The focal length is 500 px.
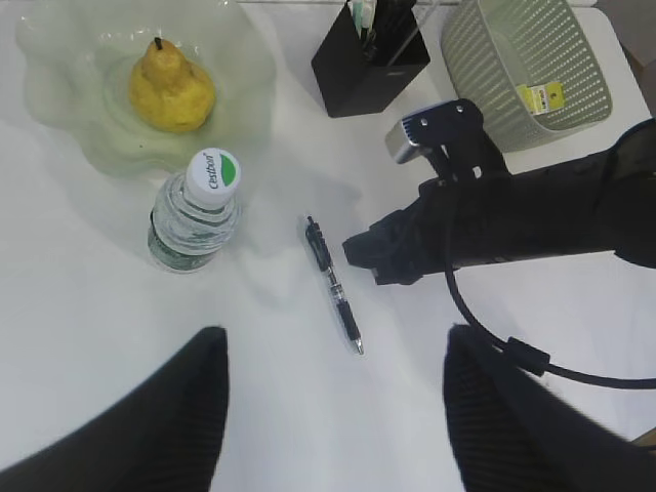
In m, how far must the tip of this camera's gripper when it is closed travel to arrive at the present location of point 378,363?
0.403

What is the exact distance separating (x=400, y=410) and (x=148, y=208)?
1.020 ft

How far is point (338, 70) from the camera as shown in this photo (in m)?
0.529

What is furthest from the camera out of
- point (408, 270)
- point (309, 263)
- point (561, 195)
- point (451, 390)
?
point (309, 263)

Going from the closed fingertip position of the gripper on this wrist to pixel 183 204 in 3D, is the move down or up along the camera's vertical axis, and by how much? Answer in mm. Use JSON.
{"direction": "up", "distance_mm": 48}

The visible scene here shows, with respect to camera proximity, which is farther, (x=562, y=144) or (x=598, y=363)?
(x=562, y=144)

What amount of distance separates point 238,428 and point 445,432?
21.2 centimetres

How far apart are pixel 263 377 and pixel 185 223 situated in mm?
185

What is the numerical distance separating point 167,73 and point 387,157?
26.4 centimetres

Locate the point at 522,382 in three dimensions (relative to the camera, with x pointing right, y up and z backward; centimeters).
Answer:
(3.5, -2.8, -9.1)

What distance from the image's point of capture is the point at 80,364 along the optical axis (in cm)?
40.8

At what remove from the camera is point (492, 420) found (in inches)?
3.63

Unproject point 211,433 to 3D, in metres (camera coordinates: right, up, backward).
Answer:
(-0.024, -0.042, -0.105)

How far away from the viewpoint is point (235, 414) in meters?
0.442

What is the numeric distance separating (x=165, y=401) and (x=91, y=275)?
1.271 ft

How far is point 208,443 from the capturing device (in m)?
0.102

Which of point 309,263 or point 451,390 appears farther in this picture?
point 309,263

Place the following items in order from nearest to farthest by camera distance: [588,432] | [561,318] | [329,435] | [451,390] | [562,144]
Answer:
[588,432], [451,390], [329,435], [561,318], [562,144]

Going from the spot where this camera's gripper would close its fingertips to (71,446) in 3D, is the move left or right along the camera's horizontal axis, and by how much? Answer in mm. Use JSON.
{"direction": "left", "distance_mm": 38}

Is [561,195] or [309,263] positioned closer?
[561,195]

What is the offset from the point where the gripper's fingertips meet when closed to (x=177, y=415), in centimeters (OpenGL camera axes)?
(-2.7, 0.1, 3.6)

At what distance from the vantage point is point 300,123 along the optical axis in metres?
0.554

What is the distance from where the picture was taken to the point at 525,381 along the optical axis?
0.301 ft

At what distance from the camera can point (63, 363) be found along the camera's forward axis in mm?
404

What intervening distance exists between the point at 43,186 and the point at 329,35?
0.311 meters

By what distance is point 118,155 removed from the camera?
46.0cm

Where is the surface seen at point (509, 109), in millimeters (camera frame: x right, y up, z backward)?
(206, 136, -577)
